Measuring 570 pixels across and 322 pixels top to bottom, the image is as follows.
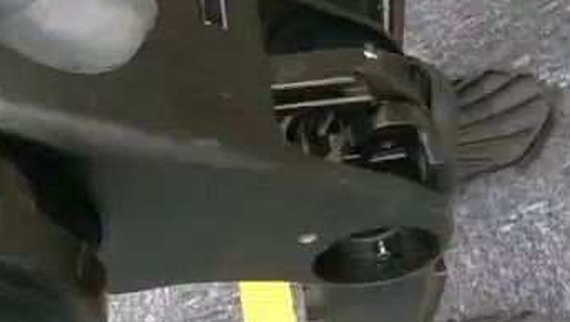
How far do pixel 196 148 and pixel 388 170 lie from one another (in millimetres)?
87

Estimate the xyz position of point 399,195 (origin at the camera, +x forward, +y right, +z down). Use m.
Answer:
(0.254, 0.037, 0.012)

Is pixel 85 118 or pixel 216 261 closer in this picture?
pixel 85 118

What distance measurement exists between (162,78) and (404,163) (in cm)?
10.1

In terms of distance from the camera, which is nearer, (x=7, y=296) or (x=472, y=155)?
(x=7, y=296)

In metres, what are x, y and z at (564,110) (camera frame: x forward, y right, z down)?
(0.685, 0.238, -0.043)

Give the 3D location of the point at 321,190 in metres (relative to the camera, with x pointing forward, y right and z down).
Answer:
(0.238, 0.011, 0.010)

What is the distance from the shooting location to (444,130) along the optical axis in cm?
28.8

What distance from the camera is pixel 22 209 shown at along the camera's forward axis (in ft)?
0.569

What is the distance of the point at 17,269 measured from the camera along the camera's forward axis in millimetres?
167

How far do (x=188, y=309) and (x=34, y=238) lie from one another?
69.7cm

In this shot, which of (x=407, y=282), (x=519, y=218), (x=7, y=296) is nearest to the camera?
(x=7, y=296)

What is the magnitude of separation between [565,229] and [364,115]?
0.434m

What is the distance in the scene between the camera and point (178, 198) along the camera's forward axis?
0.223m

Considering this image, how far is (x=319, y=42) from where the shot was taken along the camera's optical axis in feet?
0.954

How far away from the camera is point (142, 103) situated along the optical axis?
0.206 metres

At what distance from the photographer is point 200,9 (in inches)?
9.79

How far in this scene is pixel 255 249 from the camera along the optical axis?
0.263 meters

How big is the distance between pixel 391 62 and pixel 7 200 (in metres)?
0.155

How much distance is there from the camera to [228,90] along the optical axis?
23.0 cm

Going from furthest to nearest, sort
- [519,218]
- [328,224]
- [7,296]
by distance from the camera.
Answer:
[519,218]
[328,224]
[7,296]

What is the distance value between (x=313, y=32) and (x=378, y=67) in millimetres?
39

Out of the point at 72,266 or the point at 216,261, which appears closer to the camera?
the point at 72,266
